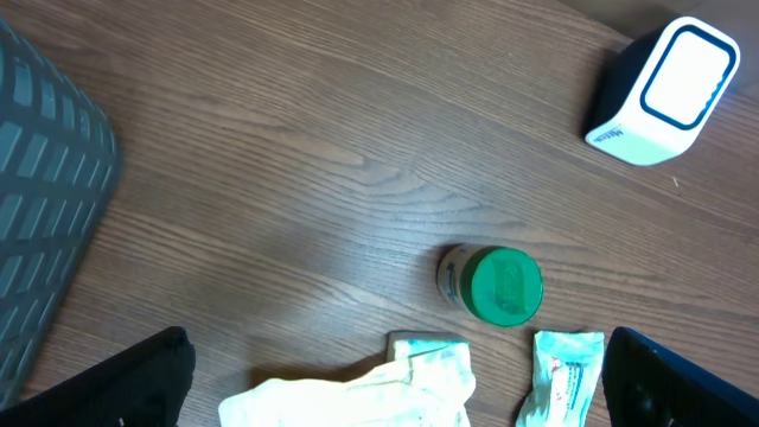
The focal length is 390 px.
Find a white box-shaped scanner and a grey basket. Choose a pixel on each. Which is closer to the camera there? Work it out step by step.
White box-shaped scanner: pixel (673, 71), depth ≈ 36.4 cm
Grey basket: pixel (59, 147), depth ≈ 22.3 cm
Depths: 22.3 < 36.4
Closer: grey basket
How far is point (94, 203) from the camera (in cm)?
29.4
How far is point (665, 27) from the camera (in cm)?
35.8
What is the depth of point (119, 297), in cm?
33.5
